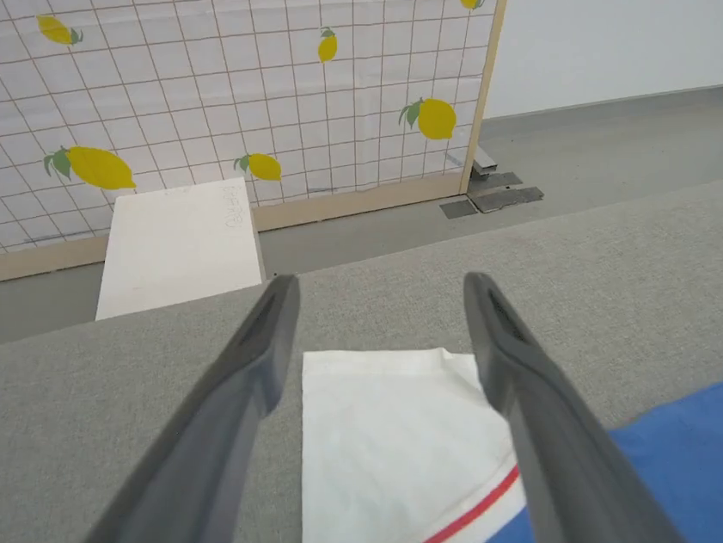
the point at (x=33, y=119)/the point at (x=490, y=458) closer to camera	The point at (x=490, y=458).
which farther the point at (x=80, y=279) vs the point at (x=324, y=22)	The point at (x=80, y=279).
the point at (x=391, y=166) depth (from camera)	81 centimetres.
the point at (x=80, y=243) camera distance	74 centimetres.
